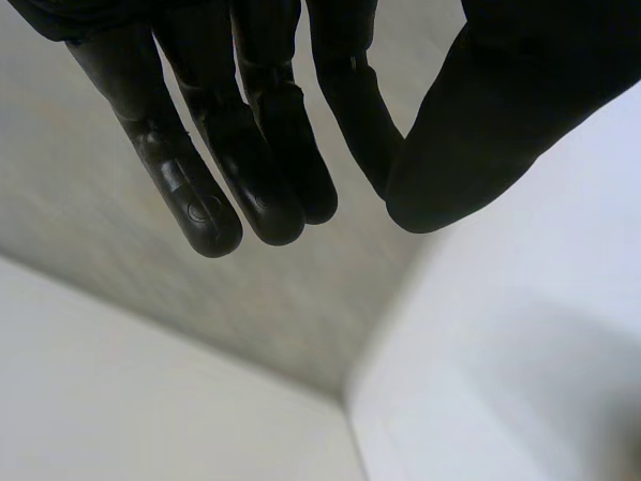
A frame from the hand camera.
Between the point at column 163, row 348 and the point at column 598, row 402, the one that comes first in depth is the point at column 598, row 402.
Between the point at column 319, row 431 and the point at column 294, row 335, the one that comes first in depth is the point at column 319, row 431.
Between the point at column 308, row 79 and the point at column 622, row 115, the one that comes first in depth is the point at column 622, row 115.
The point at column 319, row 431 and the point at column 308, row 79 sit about 503 mm from each other.
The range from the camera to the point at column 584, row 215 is 379 mm.
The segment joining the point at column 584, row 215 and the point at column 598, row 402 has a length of 171 mm.
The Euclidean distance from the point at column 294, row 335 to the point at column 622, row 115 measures 534 mm.
